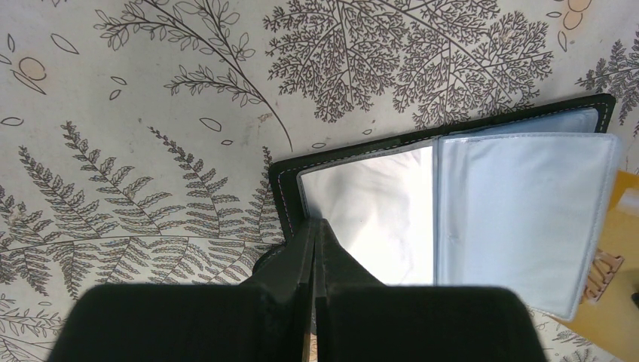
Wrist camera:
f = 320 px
Prompt: depth of the spot at pixel (530, 40)
Report lengths in millimeters.
Response: ~131 mm

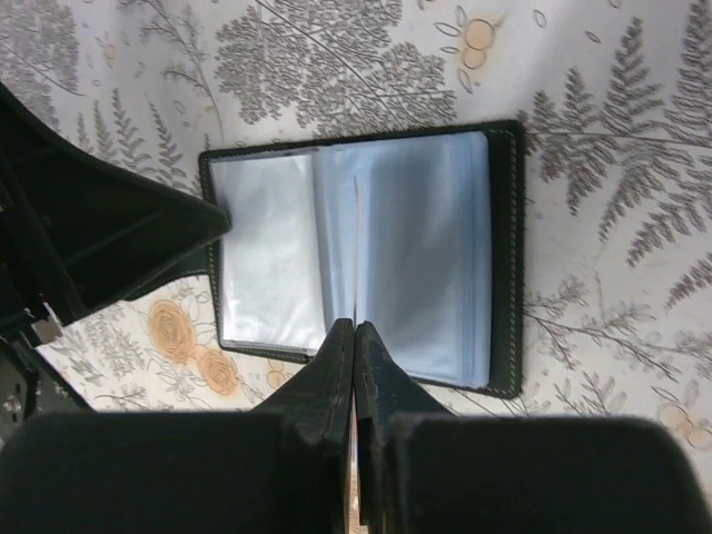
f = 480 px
Prompt: depth of the spot at pixel (126, 189)
Report lengths in millimeters.
Response: ~196 mm

